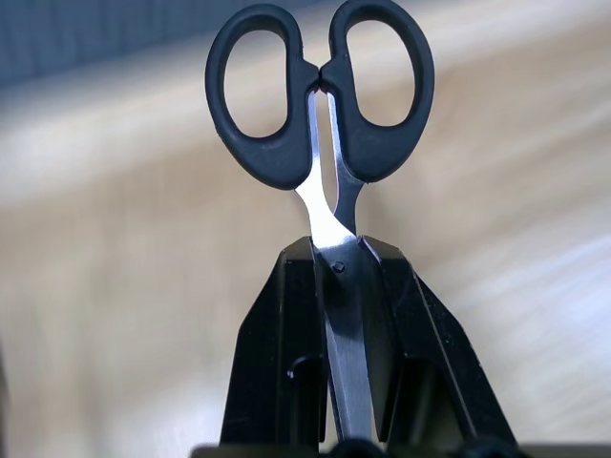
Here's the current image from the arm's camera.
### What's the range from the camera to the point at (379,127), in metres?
Depth: 0.098m.

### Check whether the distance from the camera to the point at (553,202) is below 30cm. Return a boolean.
True

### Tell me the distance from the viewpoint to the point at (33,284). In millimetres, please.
It's roughly 177mm from the lens.

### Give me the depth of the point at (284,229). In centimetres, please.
I'd estimate 18.5cm.

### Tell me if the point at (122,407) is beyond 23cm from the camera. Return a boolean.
False

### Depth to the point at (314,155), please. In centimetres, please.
9.9cm from the camera.

